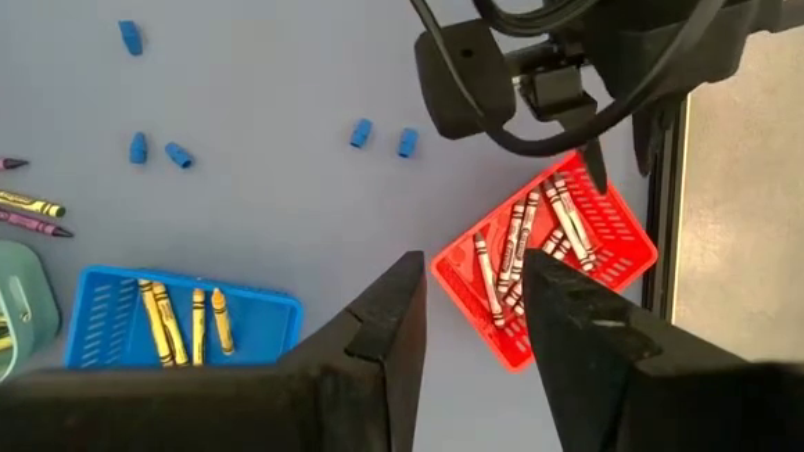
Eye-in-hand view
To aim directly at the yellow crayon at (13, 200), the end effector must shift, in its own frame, down.
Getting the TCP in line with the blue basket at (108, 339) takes 0.256 m left and 0.164 m down.
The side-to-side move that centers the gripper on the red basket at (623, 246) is 0.153 m right.
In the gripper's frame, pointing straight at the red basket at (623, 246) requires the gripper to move down.
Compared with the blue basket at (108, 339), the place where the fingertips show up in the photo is higher.
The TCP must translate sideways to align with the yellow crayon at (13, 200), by 0.331 m left.
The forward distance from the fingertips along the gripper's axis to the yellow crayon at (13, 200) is 0.226 m.
